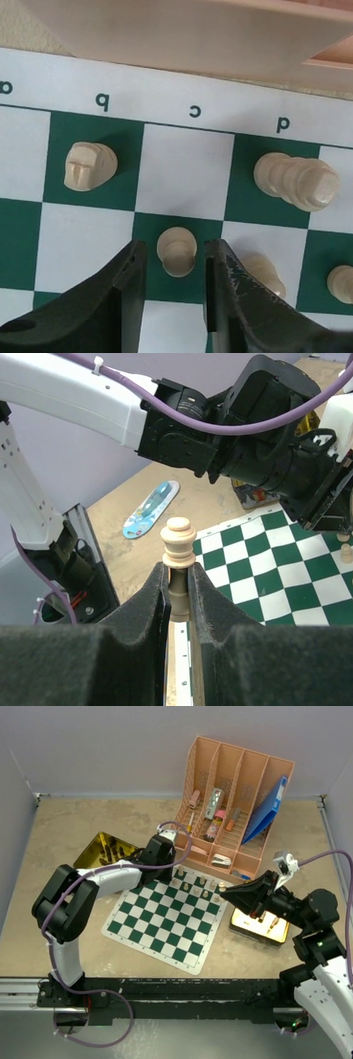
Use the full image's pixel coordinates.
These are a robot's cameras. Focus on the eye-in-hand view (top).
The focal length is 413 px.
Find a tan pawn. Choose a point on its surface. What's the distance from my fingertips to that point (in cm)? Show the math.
Where the fingertips would meet: at (180, 249), depth ≈ 14.8 cm
Tan pawn: at (179, 252), depth ≈ 16.1 cm
Ahead = object depth - fingertip depth = 16.1 - 14.8 = 1.3 cm
Right of the fingertips ≈ -0.1 cm
Down from the fingertips ≈ 0.3 cm
Distance = √(ahead² + right² + down²) = √(1.3² + (-0.1)² + 0.3²) = 1.3 cm
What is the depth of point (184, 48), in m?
0.126
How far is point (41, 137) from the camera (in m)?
0.162
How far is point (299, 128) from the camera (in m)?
0.172
